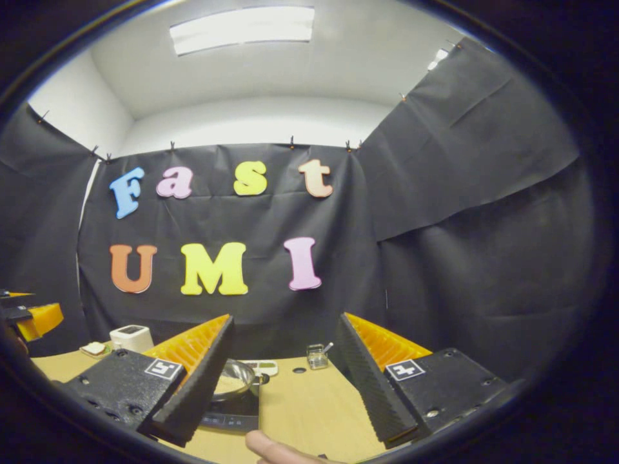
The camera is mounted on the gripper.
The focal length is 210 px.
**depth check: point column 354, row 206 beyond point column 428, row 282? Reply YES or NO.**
YES

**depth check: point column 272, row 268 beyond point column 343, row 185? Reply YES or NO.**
NO

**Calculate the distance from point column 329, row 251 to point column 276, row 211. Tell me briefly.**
Somewhere around 39.4 cm.

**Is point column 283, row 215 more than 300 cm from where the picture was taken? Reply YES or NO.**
NO

